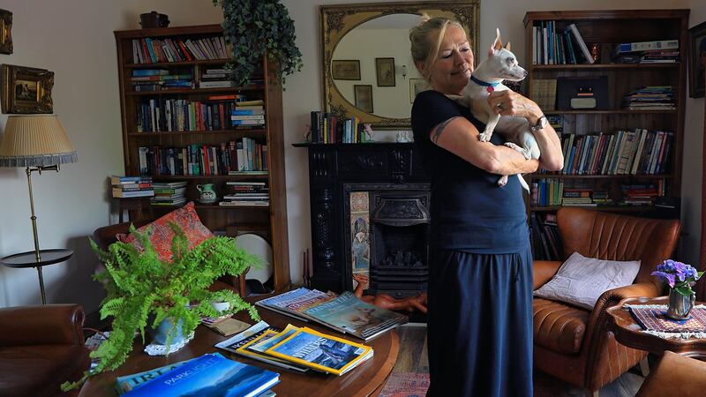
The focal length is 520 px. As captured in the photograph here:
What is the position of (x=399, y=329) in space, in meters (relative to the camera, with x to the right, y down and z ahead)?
(0.31, 0.87, 3.48)

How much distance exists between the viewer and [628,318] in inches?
83.4

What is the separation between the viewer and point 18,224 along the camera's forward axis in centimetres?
310

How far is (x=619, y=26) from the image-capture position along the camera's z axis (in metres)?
3.53

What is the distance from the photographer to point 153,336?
1615 mm

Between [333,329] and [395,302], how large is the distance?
78.1 inches

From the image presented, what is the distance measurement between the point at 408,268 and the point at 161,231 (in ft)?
5.59

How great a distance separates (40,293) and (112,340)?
2.33 metres

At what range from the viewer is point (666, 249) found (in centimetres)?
267

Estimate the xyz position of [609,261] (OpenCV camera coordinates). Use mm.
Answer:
(1408, 347, 2871)

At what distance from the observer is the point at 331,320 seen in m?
1.72

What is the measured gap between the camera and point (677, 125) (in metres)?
3.33

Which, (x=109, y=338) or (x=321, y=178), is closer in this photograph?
(x=109, y=338)

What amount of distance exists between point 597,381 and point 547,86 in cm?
195

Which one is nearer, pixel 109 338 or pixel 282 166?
pixel 109 338

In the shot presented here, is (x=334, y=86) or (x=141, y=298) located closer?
(x=141, y=298)

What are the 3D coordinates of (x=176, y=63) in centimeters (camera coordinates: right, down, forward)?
(-127, -98, 378)

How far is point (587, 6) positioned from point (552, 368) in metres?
2.45

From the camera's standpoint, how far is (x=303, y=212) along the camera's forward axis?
13.2ft

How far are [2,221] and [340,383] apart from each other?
258 cm

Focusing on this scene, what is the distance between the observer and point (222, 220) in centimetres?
418
